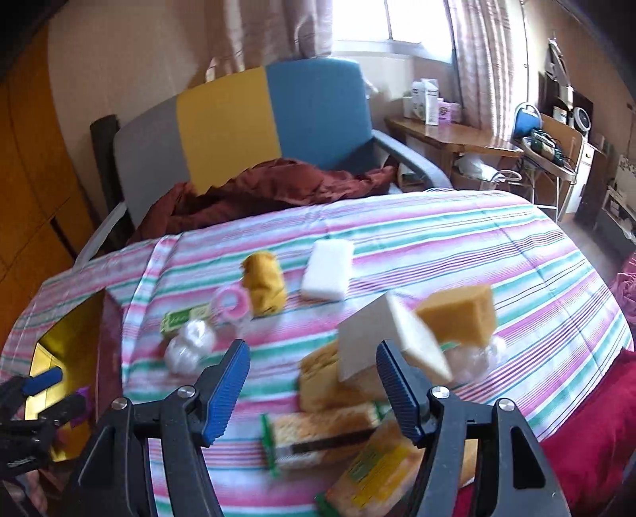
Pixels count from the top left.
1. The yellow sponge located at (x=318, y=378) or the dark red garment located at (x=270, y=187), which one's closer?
The yellow sponge.
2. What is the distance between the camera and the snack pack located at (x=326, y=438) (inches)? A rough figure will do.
7in.
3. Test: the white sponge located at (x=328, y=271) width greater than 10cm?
No.
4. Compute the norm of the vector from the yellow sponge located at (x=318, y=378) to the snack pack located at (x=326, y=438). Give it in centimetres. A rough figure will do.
5cm.
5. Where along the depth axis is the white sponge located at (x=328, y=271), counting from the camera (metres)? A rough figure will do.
0.32m.
